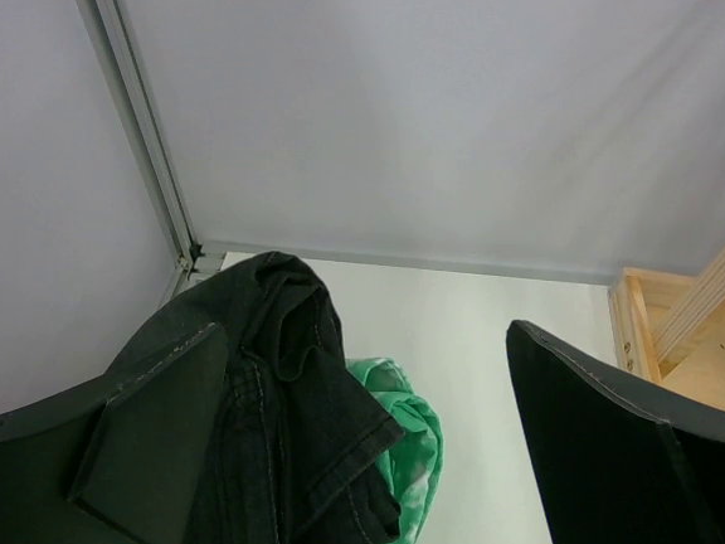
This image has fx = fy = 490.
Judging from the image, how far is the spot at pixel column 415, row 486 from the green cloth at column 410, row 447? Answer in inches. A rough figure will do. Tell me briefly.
It comes to 1 inch.
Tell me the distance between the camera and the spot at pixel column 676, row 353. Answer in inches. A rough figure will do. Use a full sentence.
The spot at pixel column 676, row 353 sits about 19 inches away.
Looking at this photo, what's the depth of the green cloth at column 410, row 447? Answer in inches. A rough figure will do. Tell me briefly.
It's 14 inches away.
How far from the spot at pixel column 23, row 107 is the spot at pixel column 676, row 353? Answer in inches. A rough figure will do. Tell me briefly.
Around 25 inches.
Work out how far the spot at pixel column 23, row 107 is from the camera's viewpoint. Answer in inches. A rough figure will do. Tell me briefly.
It's roughly 15 inches from the lens.
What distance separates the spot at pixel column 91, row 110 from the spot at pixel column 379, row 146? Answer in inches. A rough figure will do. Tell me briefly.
12 inches or so.
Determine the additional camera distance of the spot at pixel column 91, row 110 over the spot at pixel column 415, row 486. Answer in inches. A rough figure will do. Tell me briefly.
Approximately 6 inches.
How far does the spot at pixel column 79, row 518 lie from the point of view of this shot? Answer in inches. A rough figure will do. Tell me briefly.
3 inches or so.
